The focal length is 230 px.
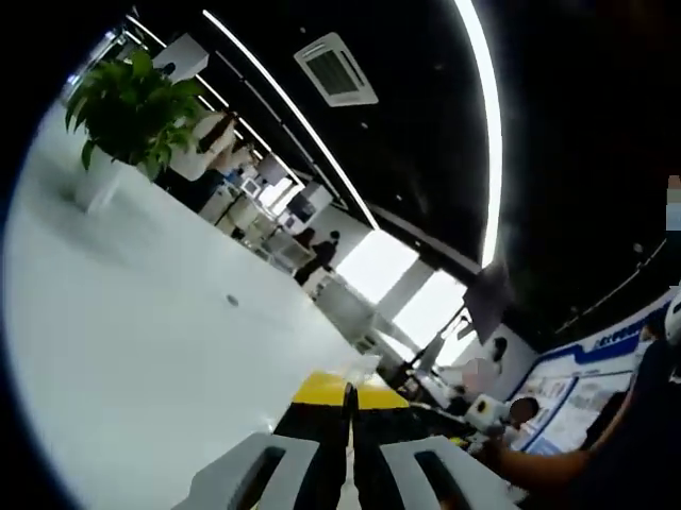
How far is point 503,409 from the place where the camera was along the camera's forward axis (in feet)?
0.897

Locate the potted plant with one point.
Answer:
(128, 106)

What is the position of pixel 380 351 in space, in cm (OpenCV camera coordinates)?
(30.3, 79.0, 232.5)

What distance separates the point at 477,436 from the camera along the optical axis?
27.0 cm

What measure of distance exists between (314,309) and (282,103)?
4.426m

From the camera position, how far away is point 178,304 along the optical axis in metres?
0.319

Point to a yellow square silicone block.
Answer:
(321,390)

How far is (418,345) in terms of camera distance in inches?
179.53

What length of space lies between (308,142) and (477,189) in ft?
12.873

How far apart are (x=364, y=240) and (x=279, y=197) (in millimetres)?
2803

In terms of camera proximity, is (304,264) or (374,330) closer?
(374,330)

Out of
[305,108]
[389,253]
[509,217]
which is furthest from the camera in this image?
[389,253]

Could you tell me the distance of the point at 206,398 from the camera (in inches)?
8.67

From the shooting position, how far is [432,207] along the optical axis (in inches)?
138.47

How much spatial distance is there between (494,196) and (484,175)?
1.757ft

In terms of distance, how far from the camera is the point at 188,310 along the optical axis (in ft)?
1.096

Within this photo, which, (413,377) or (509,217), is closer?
(413,377)

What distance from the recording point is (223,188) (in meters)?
2.505

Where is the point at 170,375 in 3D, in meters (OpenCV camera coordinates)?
(-0.231, 0.125, 0.197)
